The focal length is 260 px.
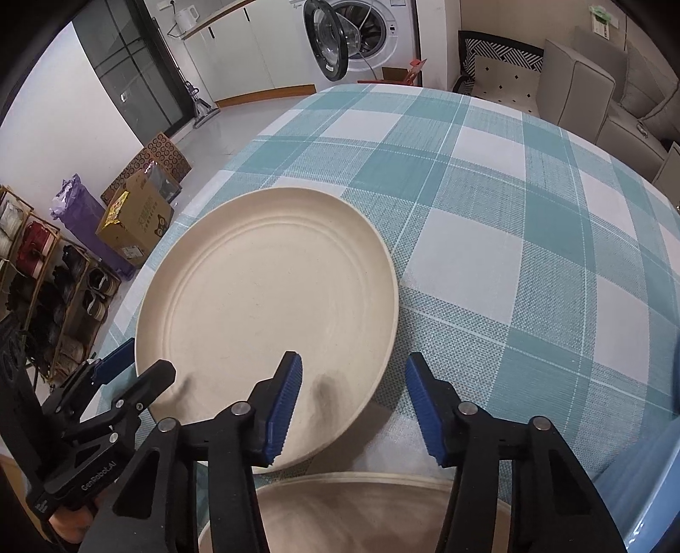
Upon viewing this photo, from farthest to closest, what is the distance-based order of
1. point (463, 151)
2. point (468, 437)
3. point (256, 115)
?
point (256, 115) > point (463, 151) > point (468, 437)

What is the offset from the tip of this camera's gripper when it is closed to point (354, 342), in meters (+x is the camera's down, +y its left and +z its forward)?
(-0.010, 0.000, 0.014)

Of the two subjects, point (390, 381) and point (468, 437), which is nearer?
point (468, 437)

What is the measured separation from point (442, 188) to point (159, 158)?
1.509 m

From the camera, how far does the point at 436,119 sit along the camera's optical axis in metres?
0.246

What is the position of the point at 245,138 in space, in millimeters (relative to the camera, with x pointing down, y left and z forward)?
(-898, 617, 1221)

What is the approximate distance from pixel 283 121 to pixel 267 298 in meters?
0.284

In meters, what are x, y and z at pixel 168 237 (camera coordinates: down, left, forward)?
(-0.064, 0.204, 0.233)

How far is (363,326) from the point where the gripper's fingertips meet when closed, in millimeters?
25

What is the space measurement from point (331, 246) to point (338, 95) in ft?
1.004

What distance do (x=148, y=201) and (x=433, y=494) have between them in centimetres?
128.5

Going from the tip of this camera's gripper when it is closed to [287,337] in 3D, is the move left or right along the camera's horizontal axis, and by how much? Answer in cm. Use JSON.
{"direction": "left", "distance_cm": 4.1}

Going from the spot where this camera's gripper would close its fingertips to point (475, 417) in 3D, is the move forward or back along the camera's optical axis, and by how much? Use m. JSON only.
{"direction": "back", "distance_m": 0.059}

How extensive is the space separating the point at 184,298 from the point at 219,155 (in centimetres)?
143.3

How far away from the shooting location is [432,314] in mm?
152

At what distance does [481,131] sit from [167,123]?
2.352m

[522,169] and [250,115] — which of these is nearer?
[522,169]

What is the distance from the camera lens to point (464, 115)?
0.808ft

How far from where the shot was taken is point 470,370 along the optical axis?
133mm

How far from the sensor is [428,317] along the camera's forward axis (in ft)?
0.496

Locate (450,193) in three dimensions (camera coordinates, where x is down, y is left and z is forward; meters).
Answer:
(-0.082, -0.080, 0.191)

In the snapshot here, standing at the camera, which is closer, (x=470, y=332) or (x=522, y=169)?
(x=470, y=332)

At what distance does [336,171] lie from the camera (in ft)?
0.735

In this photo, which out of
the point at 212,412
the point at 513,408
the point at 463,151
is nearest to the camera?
the point at 513,408

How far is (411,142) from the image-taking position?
22.9 cm

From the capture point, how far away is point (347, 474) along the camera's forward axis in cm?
9.5

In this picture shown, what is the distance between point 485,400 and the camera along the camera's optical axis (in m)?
0.124
